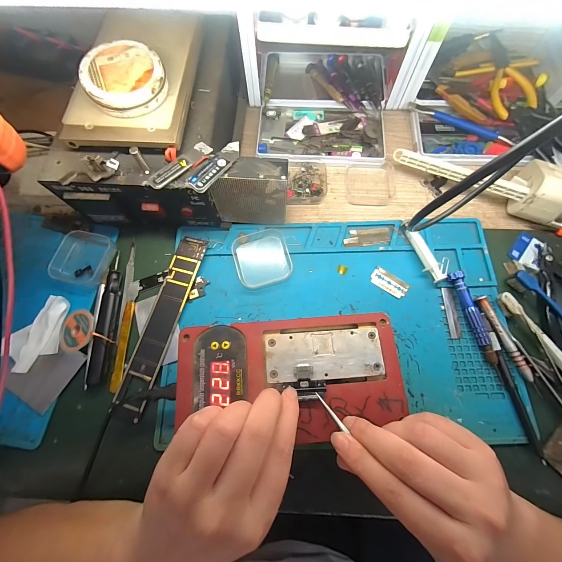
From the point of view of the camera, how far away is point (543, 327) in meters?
0.292

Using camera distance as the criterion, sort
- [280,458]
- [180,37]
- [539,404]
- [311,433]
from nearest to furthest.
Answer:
1. [280,458]
2. [311,433]
3. [539,404]
4. [180,37]

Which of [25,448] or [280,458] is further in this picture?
[25,448]

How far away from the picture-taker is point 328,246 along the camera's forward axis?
32.3cm

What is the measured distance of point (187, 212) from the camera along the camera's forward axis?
290 mm

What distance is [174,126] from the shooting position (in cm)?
25.5

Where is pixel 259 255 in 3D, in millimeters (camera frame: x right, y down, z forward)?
(-26, -31, 319)

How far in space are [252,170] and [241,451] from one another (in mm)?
234

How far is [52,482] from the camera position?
0.826ft

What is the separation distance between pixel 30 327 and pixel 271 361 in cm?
28.0

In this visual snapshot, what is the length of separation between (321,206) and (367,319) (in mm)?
173

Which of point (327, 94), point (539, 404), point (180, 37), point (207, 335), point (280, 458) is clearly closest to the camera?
point (280, 458)

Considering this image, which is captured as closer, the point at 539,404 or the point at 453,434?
the point at 453,434

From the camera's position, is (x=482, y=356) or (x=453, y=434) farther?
(x=482, y=356)

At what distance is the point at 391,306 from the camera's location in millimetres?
300

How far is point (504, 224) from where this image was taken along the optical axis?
33.5 centimetres

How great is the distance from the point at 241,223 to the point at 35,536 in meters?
0.332

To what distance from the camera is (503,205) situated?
0.342 m

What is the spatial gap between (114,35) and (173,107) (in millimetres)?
123

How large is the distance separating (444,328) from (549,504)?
172mm

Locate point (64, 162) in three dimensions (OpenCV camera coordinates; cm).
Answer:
(-21.7, -11.9, 26.3)

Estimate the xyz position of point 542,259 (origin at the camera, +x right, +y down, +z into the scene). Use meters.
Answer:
(0.307, -0.025, 0.309)

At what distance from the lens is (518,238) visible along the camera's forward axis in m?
0.328
